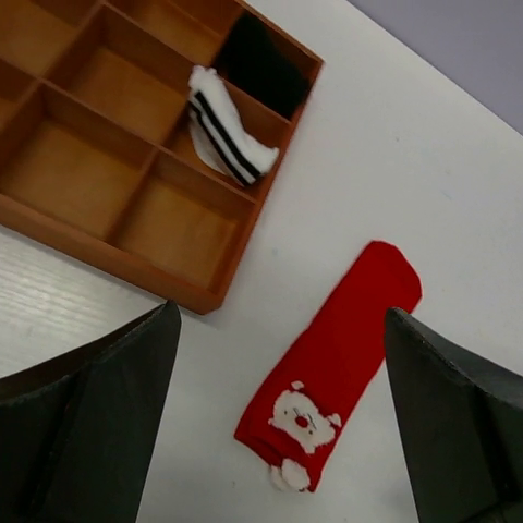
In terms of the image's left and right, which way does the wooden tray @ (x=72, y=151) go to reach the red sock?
right
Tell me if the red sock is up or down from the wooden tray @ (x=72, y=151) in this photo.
down
